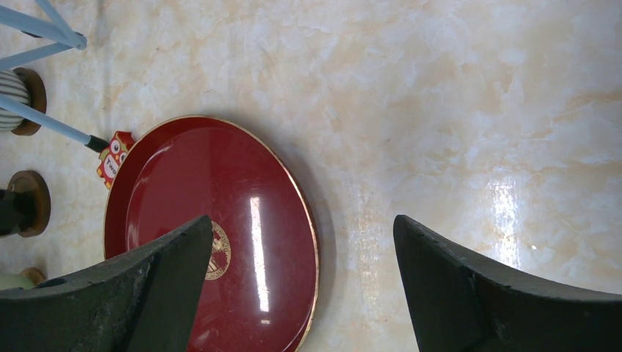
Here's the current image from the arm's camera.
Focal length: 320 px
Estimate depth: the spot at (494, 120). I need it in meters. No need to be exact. 0.25 meters
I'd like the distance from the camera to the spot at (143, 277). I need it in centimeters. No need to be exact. 8 centimeters
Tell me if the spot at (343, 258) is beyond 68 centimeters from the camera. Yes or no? no
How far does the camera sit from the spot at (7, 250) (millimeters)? 557 millimeters
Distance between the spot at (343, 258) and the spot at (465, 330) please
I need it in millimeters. 224 millimeters
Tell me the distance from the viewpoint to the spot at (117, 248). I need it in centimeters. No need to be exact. 42 centimeters
